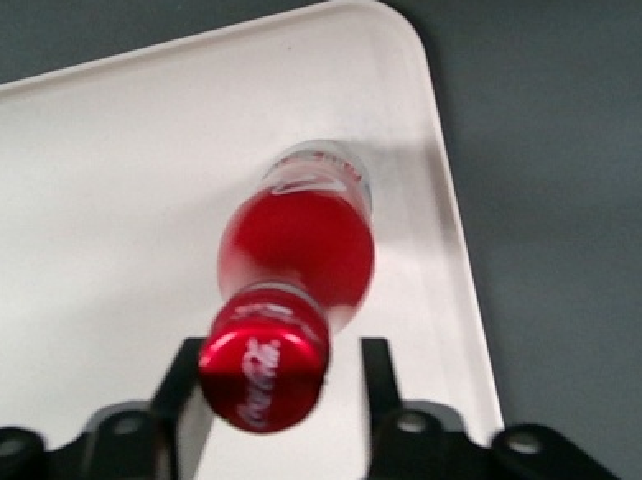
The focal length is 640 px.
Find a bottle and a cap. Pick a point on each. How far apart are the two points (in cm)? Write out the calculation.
Bottle: pixel (297, 252), depth ≈ 17.8 cm
Cap: pixel (264, 355), depth ≈ 13.4 cm
Difference in the image plane ≈ 1.6 cm
Depth difference = 17.8 − 13.4 = 4.4 cm
Straight-line distance = √(difference in the image plane² + depth difference²) = √(1.6² + 4.4²) = 4.7 cm
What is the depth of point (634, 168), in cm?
29.7
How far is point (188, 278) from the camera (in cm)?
32.6
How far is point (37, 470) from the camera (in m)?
0.103
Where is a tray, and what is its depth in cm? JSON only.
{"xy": [0, 249], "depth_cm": 33.4}
